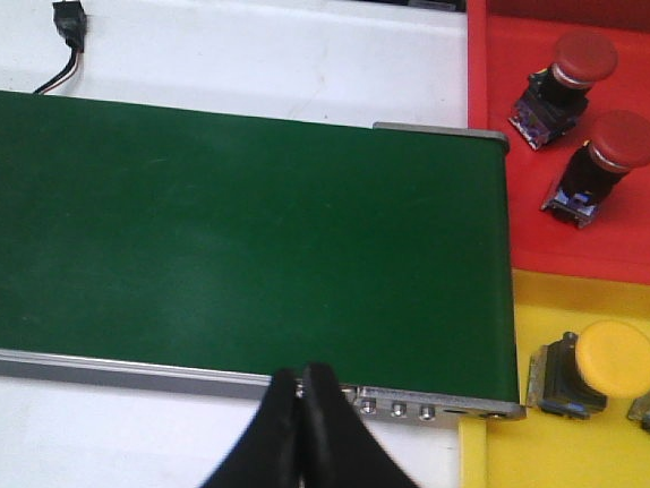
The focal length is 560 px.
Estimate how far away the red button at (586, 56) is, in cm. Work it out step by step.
Real size ≈ 3.7 cm
Endpoints: (555, 56), (617, 56)
Apparent size = 617 - 555 = 62 px
Depth = focal length · real size / apparent size = 560 · 3.7 / 62 = 33.4 cm
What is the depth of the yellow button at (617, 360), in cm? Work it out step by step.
Real size ≈ 3.5 cm
Endpoints: (617, 322), (617, 396)
Apparent size = 396 - 322 = 74 px
Depth = focal length · real size / apparent size = 560 · 3.5 / 74 = 26.5 cm
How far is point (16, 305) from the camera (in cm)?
27.6
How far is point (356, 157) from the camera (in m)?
0.315
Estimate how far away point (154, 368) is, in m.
0.267
